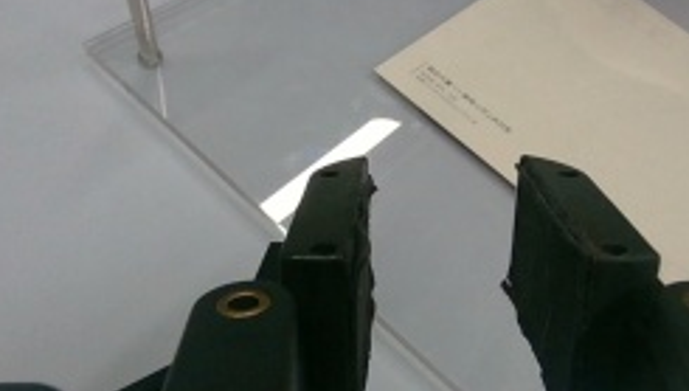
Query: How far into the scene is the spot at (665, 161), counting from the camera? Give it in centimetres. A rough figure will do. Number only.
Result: 22
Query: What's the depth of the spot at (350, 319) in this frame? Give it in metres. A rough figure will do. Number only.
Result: 0.08
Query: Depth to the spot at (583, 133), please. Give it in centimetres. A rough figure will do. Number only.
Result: 22
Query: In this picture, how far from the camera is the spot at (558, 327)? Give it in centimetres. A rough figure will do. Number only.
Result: 9
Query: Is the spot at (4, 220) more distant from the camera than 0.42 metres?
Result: no
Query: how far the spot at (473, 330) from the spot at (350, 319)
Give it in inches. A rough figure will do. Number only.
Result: 4
